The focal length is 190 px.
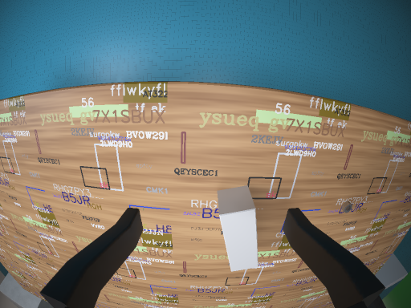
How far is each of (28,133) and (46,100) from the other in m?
0.068

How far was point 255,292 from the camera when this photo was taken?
336 mm

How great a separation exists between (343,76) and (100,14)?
3.792 feet

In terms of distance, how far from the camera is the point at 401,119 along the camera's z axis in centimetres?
18.9

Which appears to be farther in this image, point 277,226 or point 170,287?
point 170,287

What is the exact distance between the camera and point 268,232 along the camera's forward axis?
10.21 inches

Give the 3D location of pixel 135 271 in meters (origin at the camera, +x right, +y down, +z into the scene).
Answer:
(-0.133, 0.222, 0.304)

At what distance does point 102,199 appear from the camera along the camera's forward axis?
239mm

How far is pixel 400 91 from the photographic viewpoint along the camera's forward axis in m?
0.706

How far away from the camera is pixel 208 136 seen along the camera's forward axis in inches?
8.04

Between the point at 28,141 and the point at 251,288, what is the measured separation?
1.576 feet

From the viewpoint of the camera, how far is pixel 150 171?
0.724ft

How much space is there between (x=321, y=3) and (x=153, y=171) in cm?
98.7

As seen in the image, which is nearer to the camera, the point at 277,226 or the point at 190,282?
the point at 277,226

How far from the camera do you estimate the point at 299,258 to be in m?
0.290

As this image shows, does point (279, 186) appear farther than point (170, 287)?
No

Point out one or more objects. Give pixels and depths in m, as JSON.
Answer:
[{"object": "nut", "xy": [347, 207], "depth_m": 0.244}, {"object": "block", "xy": [238, 227], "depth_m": 0.194}]

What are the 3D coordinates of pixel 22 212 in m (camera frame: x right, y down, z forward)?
(-0.382, 0.121, 0.264)
